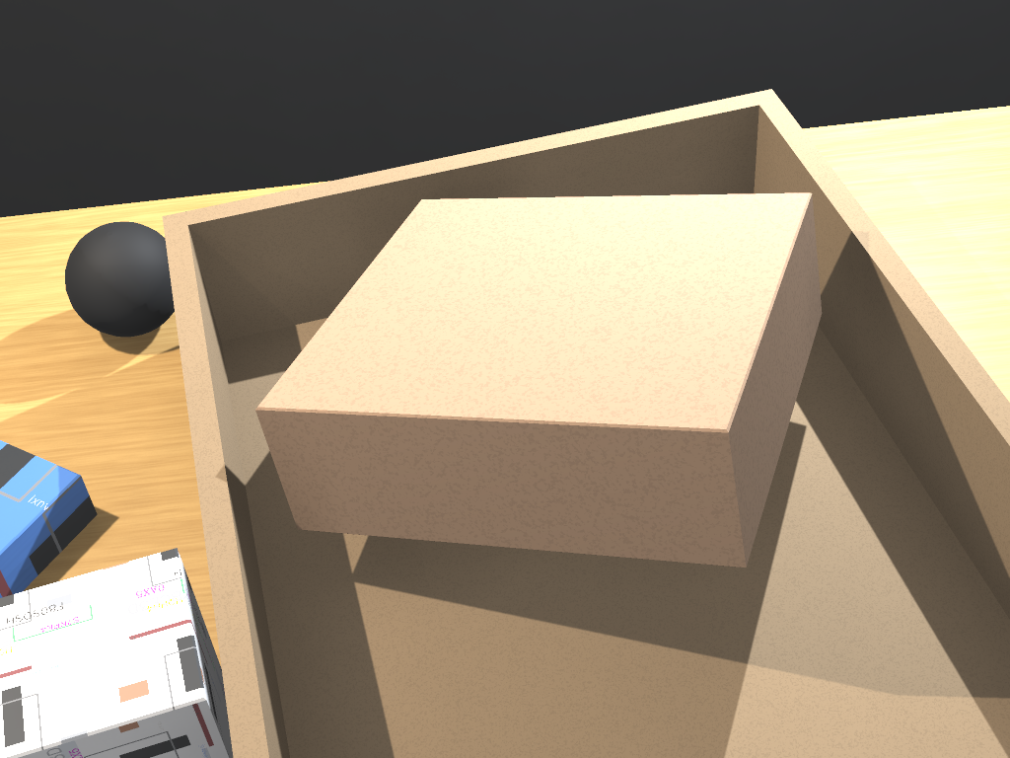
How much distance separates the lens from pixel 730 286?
533 millimetres

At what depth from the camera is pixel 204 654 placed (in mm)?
491

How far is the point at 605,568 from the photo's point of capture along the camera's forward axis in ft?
1.87

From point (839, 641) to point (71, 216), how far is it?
0.48m

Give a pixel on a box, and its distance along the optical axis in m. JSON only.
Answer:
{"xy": [558, 376], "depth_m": 0.504}

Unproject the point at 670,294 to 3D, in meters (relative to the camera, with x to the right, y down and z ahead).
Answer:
(0.063, -0.032, 0.537)

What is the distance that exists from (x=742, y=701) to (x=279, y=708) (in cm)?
17.3

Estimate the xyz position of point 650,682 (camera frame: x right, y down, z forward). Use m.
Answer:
(0.055, 0.115, 0.530)

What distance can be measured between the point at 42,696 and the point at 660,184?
0.39 m

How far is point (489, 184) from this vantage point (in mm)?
668

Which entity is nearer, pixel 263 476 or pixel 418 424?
pixel 418 424

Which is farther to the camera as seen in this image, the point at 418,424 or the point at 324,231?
the point at 324,231

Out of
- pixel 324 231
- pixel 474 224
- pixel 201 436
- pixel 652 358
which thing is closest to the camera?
pixel 652 358

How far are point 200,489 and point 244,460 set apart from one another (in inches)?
4.31

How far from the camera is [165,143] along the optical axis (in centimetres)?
103.9

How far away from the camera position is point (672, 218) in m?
0.59

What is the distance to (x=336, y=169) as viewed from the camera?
1068 mm

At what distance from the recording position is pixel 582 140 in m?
0.67
